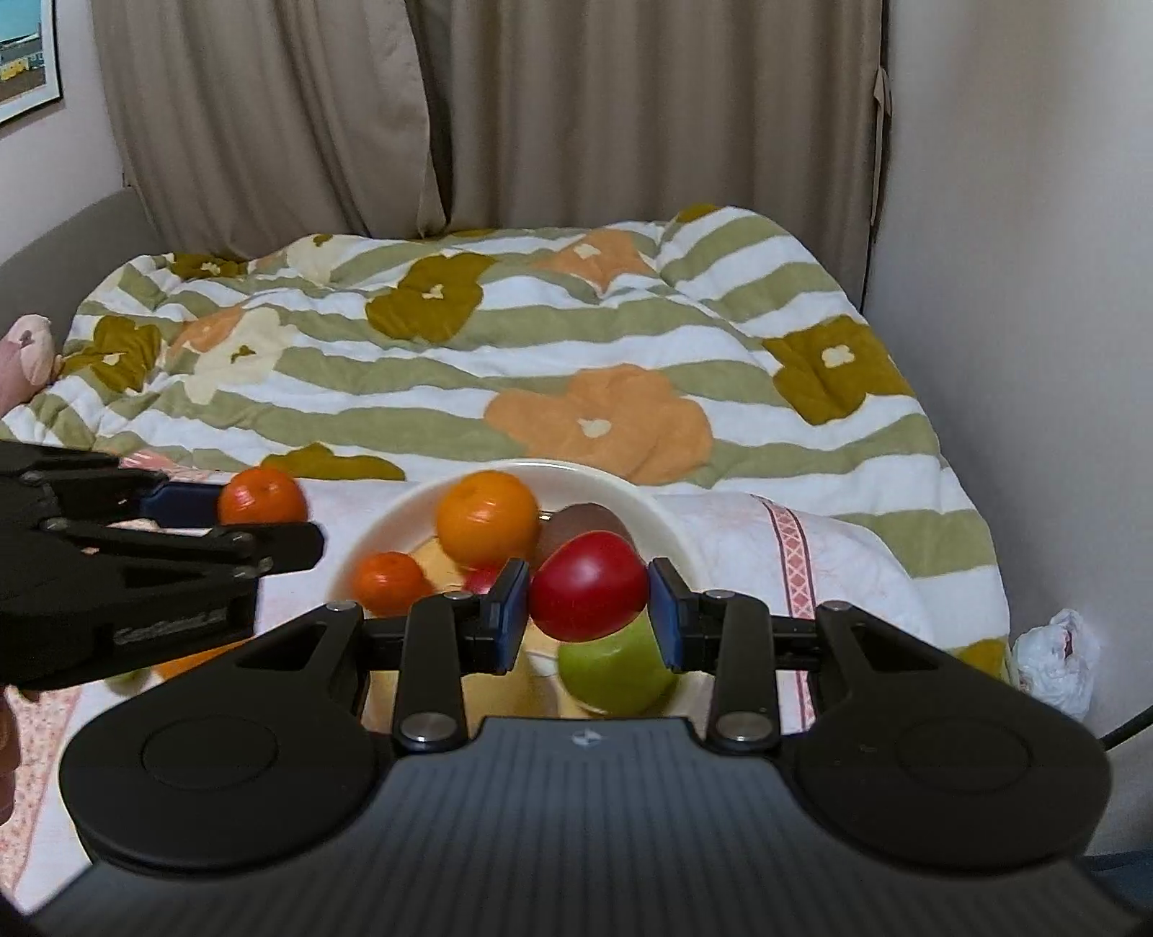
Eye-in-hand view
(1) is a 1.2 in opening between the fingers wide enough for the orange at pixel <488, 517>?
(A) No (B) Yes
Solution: (A) No
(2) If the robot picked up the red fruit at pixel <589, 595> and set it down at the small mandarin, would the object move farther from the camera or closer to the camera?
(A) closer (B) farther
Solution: (B) farther
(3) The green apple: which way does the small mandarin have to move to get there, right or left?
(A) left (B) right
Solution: (B) right
